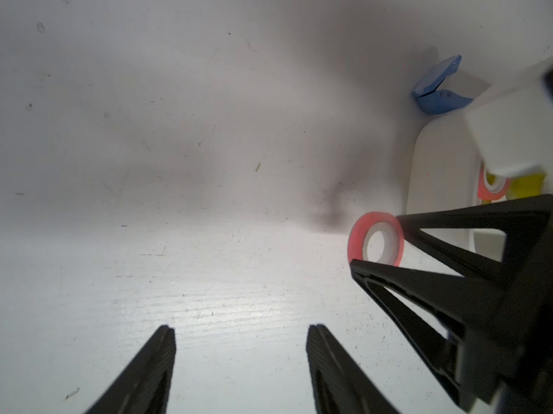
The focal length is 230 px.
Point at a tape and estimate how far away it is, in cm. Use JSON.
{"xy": [374, 222], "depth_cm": 17.3}
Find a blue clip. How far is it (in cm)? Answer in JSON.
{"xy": [437, 102], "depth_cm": 23.5}
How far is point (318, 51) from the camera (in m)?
0.209
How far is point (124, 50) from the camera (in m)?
0.162
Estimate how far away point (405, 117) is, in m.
0.243
